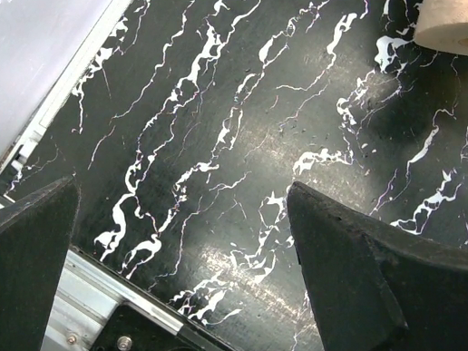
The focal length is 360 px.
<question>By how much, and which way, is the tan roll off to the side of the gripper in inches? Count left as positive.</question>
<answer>-9.2</answer>
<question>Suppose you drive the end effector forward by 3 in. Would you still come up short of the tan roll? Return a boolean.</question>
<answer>true</answer>
